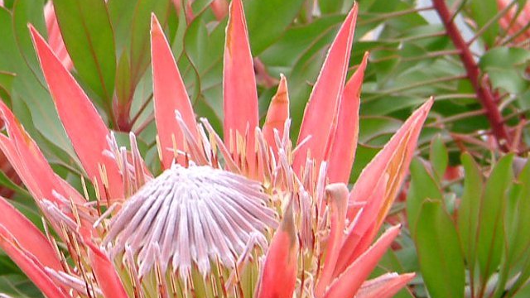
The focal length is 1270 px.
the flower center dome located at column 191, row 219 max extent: 6 centimetres
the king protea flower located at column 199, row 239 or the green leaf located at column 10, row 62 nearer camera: The king protea flower
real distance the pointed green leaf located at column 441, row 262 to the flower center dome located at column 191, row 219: 10 centimetres
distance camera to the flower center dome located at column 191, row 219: 47 centimetres
